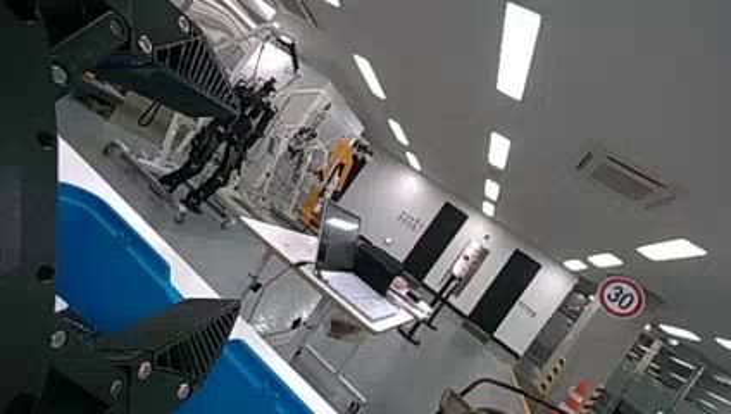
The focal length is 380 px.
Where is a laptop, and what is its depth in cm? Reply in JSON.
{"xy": [338, 228], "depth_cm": 132.2}
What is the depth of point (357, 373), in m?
2.598
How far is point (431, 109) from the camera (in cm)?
537.4
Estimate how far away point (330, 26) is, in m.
5.134
